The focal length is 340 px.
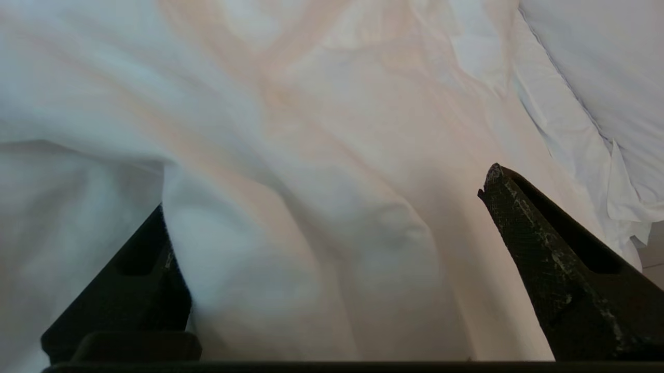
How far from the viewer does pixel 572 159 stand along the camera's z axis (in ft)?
2.351

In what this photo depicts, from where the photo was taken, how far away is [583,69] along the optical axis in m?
0.727

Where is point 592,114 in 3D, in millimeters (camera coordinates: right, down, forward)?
(582, -177, 740)

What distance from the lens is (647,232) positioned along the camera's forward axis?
0.951m

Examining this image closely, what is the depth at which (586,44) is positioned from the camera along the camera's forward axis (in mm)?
715

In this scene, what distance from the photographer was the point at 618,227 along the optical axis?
68.3 centimetres

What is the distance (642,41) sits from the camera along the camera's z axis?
676 millimetres

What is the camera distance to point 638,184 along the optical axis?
2.277 feet

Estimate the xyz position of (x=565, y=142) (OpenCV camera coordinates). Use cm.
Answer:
(50.6, -11.0, 72.0)

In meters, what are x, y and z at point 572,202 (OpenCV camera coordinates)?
(0.482, 0.019, 0.665)

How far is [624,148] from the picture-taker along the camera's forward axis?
2.334 ft

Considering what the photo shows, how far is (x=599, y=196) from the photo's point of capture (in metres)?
0.693

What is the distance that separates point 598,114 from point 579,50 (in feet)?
0.483

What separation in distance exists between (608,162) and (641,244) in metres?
0.460
